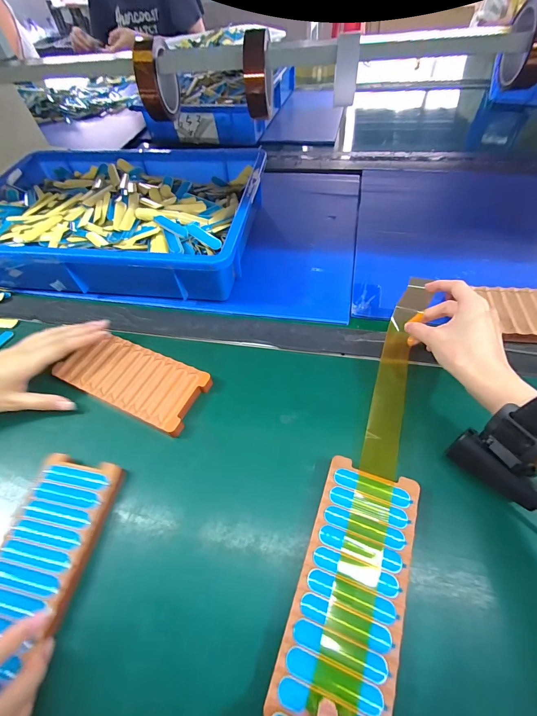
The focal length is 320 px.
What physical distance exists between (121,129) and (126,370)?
3.158 feet

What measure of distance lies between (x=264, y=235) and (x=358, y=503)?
416 millimetres

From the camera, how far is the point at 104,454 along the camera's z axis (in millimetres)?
330

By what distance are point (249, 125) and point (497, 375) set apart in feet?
2.402

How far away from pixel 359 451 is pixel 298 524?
85 mm

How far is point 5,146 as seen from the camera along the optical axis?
2.193 ft

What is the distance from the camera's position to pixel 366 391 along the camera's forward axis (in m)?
0.331

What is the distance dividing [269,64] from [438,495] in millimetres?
593

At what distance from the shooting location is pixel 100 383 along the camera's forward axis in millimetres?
359

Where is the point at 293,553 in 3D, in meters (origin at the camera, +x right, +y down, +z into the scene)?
(0.020, 0.159, 0.263)

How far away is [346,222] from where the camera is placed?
526 millimetres

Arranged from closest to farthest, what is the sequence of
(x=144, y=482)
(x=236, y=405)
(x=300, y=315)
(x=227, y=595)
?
(x=227, y=595)
(x=144, y=482)
(x=236, y=405)
(x=300, y=315)

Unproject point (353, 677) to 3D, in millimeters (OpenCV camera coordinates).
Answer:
(55, 206, 209)

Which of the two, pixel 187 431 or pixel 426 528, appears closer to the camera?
pixel 426 528

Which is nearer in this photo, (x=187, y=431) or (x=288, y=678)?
(x=288, y=678)

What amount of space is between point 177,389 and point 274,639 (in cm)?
22.8

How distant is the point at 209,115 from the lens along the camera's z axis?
27.94 inches

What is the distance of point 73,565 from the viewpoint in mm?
257

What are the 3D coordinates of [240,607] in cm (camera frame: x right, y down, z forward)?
(-2.1, 19.0, 24.7)

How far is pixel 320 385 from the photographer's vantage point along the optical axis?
34.8 cm

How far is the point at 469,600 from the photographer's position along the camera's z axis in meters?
0.239

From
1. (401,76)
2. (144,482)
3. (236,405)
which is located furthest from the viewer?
(401,76)

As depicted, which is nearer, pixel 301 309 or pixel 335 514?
pixel 335 514
